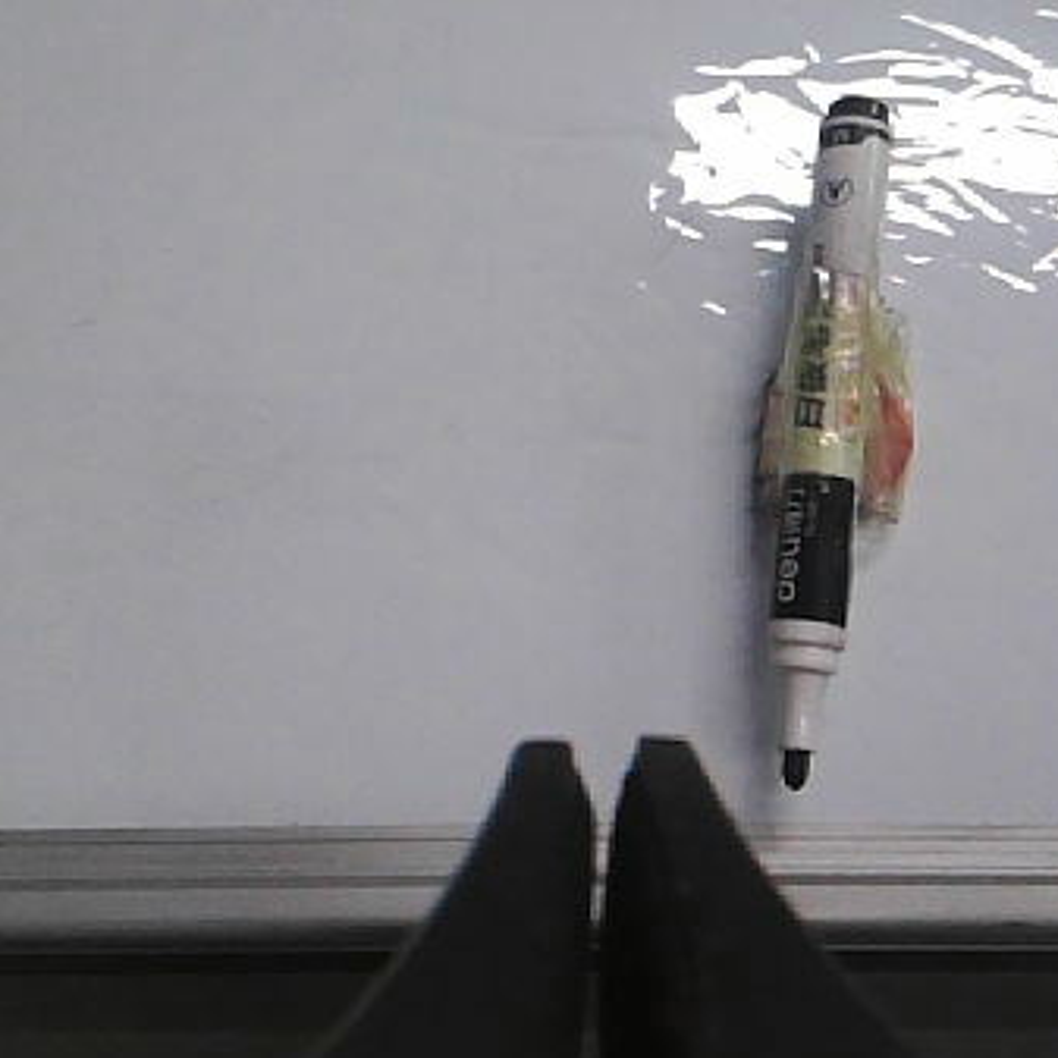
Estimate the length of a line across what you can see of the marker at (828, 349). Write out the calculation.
True size ≈ 12.9 cm
Edge pixels: (780, 743), (860, 98)
Size in pixels = √((860 − 780)² + (743 − 98)²) = 650 px
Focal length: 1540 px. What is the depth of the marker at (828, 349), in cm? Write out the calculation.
Depth = focal length × true size / size in pixels = 1540 × 12.9 / 650 = 30.6 cm
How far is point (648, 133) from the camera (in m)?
0.339
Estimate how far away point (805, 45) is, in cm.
34.7
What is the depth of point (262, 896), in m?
0.282
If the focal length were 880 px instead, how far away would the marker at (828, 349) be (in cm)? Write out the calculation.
Depth = focal length × true size / size in pixels = 880 × 12.9 / 650 = 17.5 cm
